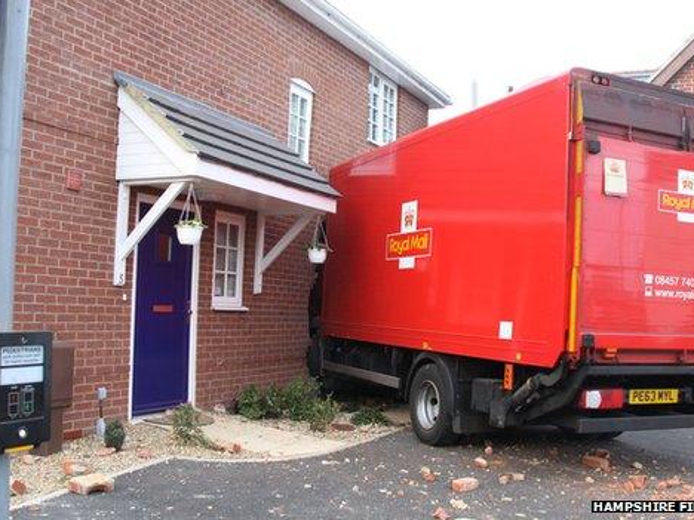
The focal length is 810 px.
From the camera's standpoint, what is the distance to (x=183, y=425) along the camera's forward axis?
309 inches

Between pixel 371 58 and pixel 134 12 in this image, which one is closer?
pixel 134 12

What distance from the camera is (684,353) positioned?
6.83m

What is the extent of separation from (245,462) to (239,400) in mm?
2623

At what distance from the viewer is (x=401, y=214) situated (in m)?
9.21

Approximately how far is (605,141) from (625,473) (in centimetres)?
294

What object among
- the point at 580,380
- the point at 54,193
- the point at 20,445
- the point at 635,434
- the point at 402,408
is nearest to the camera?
the point at 20,445

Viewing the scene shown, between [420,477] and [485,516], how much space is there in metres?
1.21

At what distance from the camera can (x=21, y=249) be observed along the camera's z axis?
7.25 m

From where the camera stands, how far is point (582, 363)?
6372 mm

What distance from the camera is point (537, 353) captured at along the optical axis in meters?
6.61

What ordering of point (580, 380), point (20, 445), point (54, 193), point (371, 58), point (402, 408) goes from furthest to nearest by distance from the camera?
point (371, 58) > point (402, 408) > point (54, 193) > point (580, 380) > point (20, 445)

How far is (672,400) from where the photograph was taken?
707 centimetres

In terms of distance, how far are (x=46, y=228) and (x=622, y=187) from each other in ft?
16.6

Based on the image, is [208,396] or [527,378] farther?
[208,396]

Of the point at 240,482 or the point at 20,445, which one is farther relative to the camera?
the point at 240,482

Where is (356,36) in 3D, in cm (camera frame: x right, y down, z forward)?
(15, -345, 1256)

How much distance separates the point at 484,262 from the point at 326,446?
93.4 inches

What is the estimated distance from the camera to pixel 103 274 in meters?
8.06

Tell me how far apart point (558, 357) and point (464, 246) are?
5.97 feet

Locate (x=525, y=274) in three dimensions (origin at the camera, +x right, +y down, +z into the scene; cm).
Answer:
(152, 13, 688)

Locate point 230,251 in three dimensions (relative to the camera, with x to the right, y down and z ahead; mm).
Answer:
(-1416, -109, 10008)

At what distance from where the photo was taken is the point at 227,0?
394 inches
